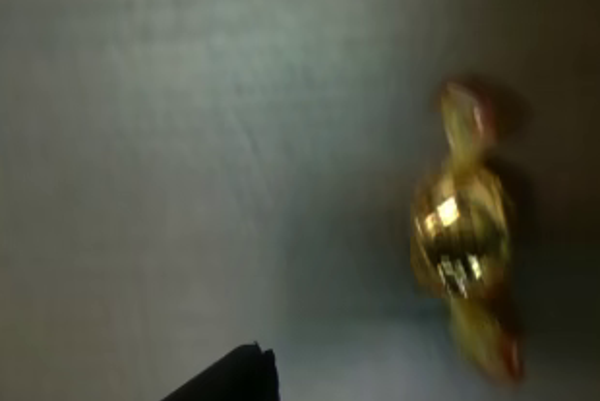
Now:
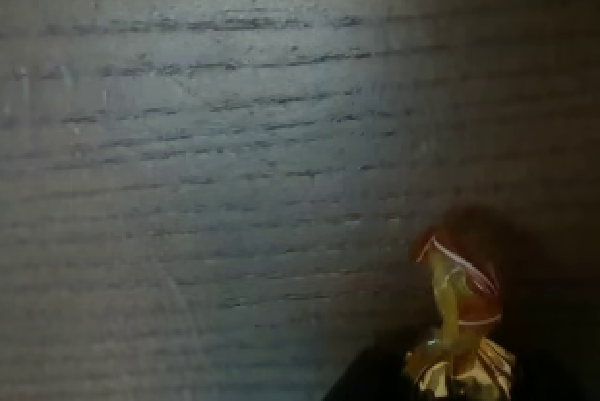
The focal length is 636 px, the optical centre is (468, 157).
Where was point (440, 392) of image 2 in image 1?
[450, 198]
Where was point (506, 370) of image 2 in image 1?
[497, 185]
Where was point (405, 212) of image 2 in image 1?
[425, 81]
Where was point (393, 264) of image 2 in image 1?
[415, 122]
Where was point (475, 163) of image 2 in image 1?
[477, 45]
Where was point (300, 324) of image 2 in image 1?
[344, 168]
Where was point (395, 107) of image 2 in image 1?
[419, 1]
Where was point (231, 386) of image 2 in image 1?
[290, 217]
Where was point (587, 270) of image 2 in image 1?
[559, 128]
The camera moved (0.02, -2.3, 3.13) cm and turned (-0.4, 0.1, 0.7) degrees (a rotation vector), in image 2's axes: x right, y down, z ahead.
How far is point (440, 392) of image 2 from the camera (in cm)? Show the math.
Same point in image 1: (450, 198)
Lens distortion: small
Without the rotation = (450, 198) rotated by (0.4, -0.1, -0.7) degrees = (449, 194)
Parallax in y = 194 - 392 = -198 px
Pixels from centre = 194 - 157 = 37 px
Depth = (focal length × move down - pixels from centre × move ahead) / parallax = (636 × (-2.3) - 37 × 3.13) / (-198) = (-1462.8 - 115.81) / (-198) = -1578.61 / (-198) = 8.0 cm
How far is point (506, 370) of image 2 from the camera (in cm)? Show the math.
Same point in image 1: (497, 185)
Lens distortion: small
Without the rotation = (497, 185) rotated by (0.4, -0.1, -0.7) degrees = (496, 180)
Parallax in y = 180 - 370 = -190 px
Pixels from centre = 180 - 157 = 23 px
Depth = (focal length × move down - pixels from centre × move ahead) / parallax = (636 × (-2.3) - 23 × 3.13) / (-190) = (-1462.8 - 71.99) / (-190) = -1534.79 / (-190) = 8.1 cm
